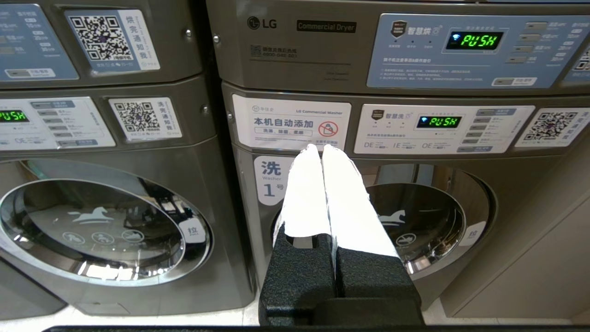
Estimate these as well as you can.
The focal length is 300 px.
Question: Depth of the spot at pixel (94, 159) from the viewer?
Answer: 56.1cm

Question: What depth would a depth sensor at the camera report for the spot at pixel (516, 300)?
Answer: 103.3cm

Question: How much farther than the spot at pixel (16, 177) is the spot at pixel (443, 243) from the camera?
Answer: 21.4cm

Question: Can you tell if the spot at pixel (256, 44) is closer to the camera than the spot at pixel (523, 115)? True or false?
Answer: True

